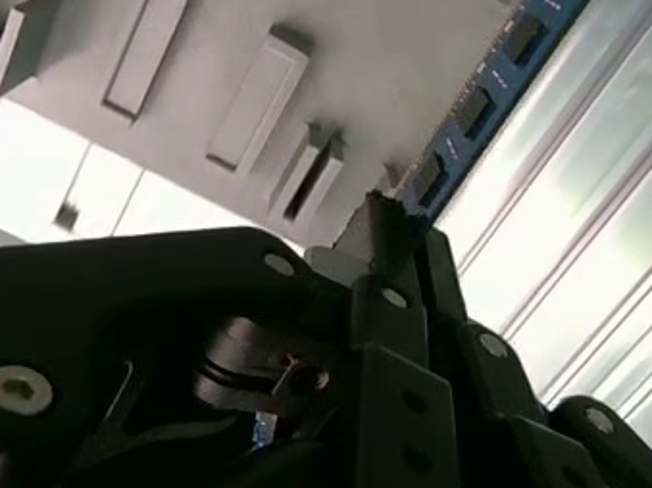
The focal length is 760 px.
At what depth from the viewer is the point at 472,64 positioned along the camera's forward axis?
0.295m

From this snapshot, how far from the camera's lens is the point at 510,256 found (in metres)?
0.337

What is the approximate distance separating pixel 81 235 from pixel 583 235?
22.0 cm

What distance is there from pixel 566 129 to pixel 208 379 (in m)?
0.245

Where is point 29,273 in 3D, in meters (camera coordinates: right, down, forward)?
(-0.034, 0.004, 0.087)

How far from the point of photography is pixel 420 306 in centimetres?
12.4

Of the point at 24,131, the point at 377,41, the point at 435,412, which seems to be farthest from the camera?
the point at 24,131

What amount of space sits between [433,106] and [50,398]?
25.0 cm

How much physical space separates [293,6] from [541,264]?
153mm

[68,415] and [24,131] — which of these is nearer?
[68,415]

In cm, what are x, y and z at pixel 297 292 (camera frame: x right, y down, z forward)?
(-0.4, 0.7, 11.0)

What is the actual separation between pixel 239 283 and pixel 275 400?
0.059 feet

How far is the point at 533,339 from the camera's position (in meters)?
0.355

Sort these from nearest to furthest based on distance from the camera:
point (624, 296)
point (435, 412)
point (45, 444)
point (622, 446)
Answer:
point (45, 444)
point (435, 412)
point (622, 446)
point (624, 296)

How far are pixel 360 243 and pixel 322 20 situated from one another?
16.1 cm

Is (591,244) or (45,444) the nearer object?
(45,444)

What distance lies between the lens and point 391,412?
88mm

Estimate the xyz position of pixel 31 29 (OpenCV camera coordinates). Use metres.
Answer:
(-0.101, -0.073, 0.270)

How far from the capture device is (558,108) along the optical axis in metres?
0.309

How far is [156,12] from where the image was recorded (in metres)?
0.280

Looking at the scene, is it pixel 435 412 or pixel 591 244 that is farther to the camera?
pixel 591 244

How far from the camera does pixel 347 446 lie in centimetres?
8.4

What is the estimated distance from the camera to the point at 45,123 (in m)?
0.315
